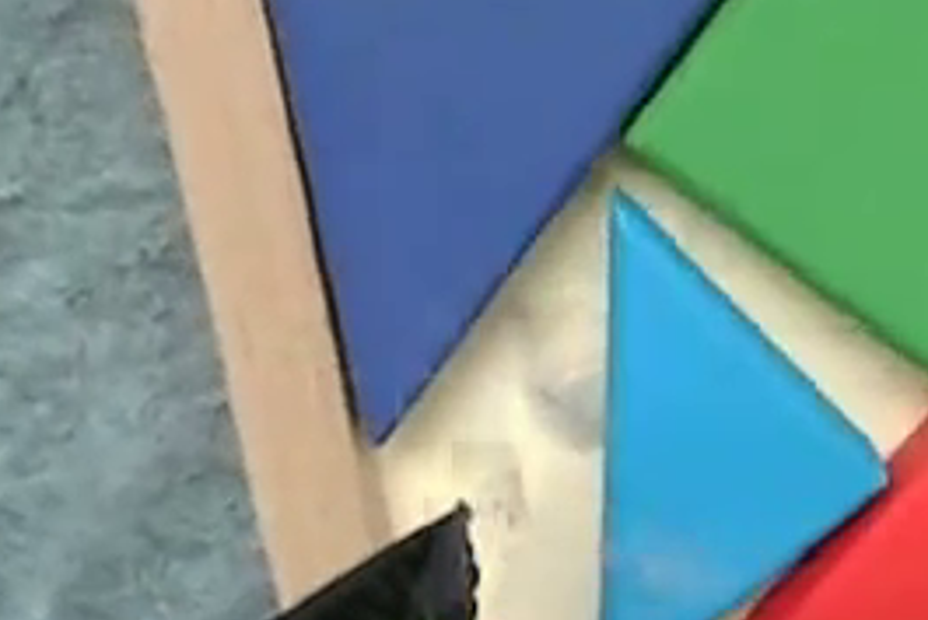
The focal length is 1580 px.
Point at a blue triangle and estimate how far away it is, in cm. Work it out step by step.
Location: (730, 460)
Edges: (608, 449), (881, 457)
Apparent size = √((881 - 608)² + (457 - 449)²) = 273 px
Real size ≈ 2.4 cm
Distance from the camera = focal length · real size / apparent size = 1580 · 2.4 / 273 = 13.9 cm
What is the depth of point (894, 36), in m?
0.12
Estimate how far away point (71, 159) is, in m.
0.14
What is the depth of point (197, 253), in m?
0.13
